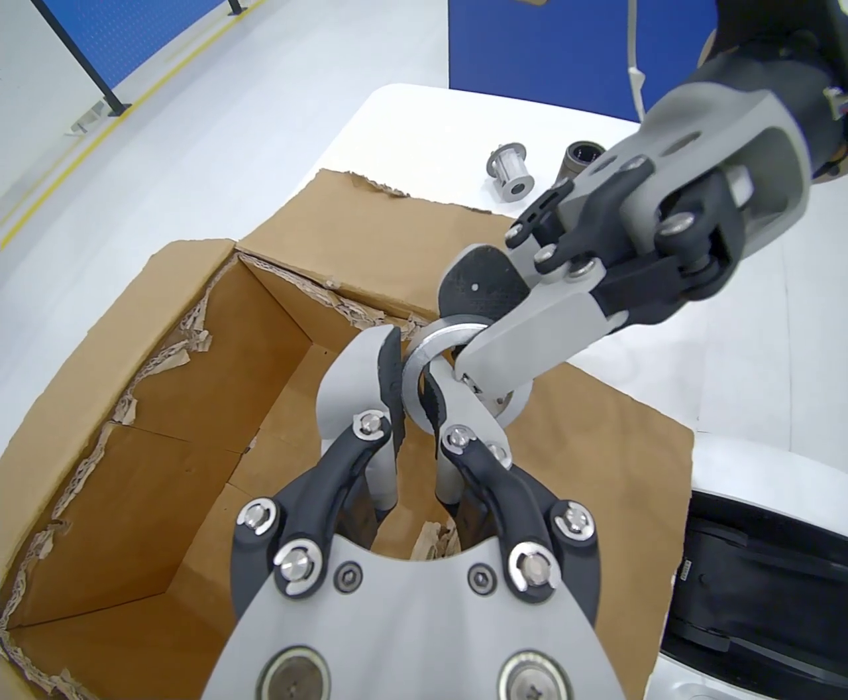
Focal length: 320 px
> How broad is the small silver pulley? Tell me briefly.
I'd put it at 2 inches.
> For the small silver pulley and the box, whose distance to the camera is larger? Tell me briefly.
The small silver pulley is more distant.
> Could you tell me how long the small silver pulley is in the real world? Tell me briefly.
3 inches, roughly.
